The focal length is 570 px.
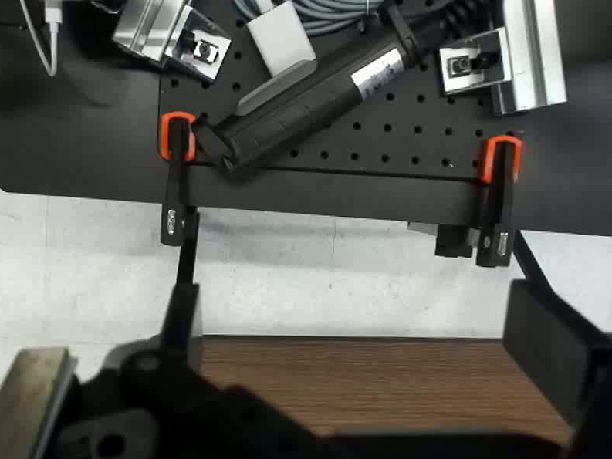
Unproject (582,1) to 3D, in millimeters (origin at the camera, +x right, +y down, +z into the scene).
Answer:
(236, -195, 511)

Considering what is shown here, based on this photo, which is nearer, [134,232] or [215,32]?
[215,32]

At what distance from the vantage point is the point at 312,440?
0.086m

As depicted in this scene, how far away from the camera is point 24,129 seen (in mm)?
485

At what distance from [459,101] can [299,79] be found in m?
0.147

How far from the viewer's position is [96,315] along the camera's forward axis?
119.2 cm

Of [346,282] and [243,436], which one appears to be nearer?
[243,436]

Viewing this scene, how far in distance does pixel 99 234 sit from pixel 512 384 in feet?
2.987

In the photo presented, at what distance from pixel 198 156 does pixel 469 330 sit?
0.946m

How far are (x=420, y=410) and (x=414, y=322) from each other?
74.8 centimetres

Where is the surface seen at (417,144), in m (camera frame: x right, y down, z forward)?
(0.097, -0.074, 0.509)

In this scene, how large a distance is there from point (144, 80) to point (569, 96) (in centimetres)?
37.2

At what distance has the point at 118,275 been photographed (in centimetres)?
118.6

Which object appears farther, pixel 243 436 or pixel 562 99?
pixel 562 99

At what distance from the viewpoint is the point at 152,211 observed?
1.178 m

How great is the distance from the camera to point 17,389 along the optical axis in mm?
99

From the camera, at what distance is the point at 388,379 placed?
0.520 meters

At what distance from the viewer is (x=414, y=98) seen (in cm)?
50.3

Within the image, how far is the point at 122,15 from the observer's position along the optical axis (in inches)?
17.49

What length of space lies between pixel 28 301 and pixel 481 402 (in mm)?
999

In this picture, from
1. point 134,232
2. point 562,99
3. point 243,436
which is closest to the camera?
point 243,436

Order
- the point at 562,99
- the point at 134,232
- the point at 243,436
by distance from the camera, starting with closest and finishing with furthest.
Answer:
the point at 243,436, the point at 562,99, the point at 134,232

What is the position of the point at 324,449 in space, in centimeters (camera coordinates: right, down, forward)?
(0.3, 3.2, 8.2)
